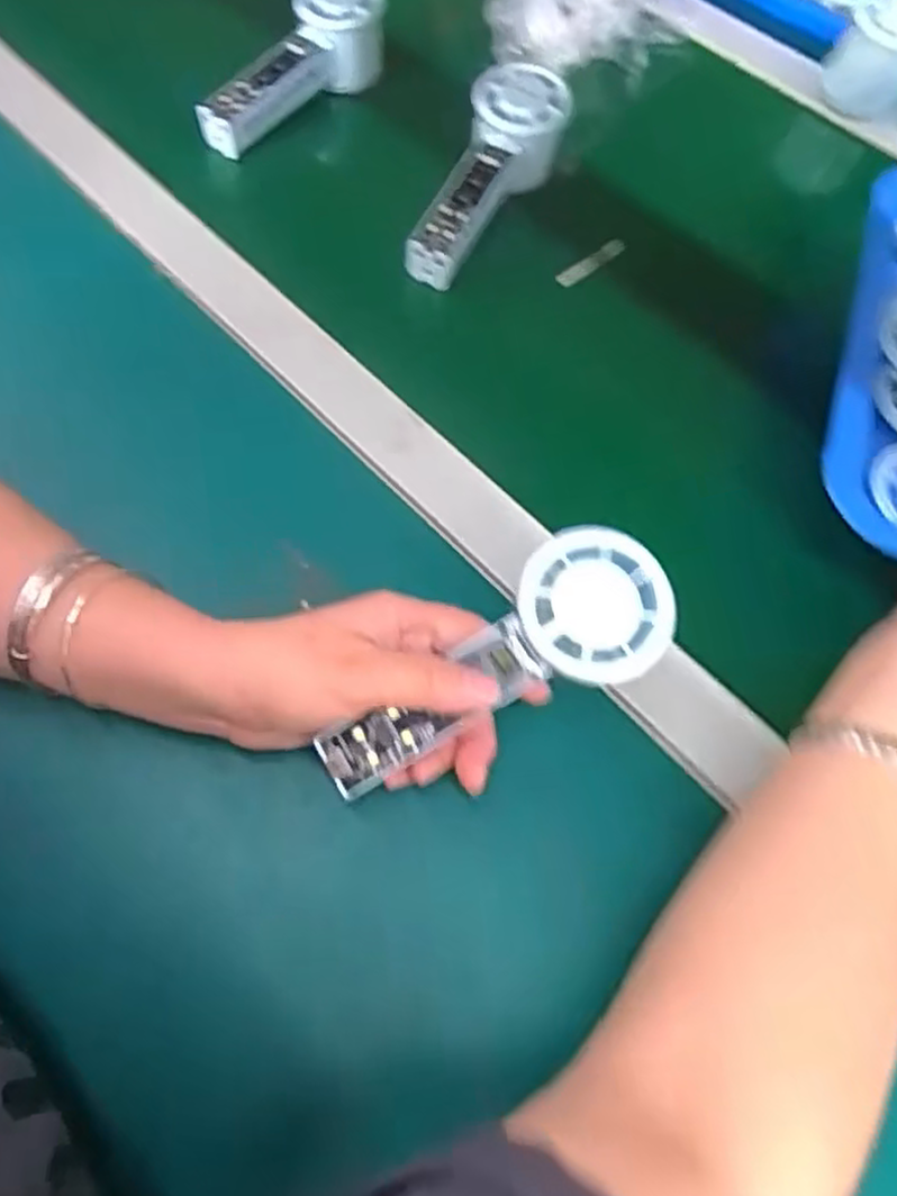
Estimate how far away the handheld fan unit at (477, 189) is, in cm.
53.4
